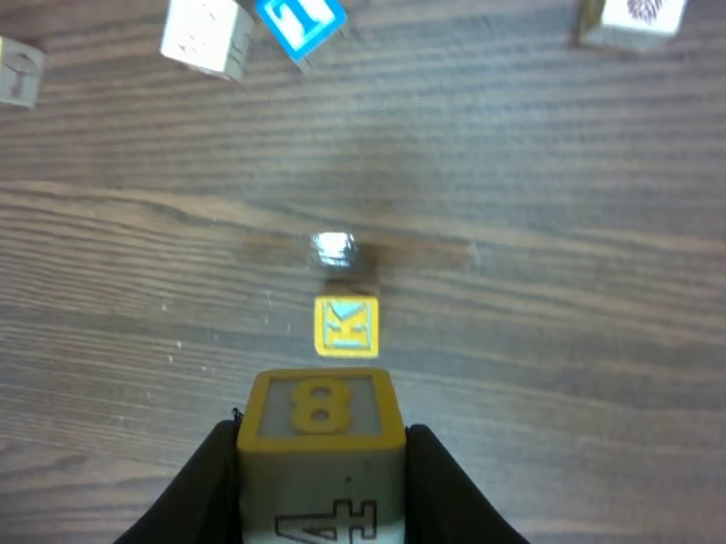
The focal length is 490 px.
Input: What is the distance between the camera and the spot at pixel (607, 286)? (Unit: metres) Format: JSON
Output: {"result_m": 0.253}
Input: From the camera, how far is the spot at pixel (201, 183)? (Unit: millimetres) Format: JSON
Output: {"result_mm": 256}
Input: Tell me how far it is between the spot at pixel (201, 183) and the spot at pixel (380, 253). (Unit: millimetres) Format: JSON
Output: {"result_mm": 101}
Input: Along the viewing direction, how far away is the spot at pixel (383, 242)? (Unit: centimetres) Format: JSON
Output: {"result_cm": 25.6}
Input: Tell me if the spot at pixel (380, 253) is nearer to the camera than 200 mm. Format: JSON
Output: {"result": false}
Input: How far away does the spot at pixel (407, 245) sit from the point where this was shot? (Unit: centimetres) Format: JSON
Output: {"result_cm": 25.6}
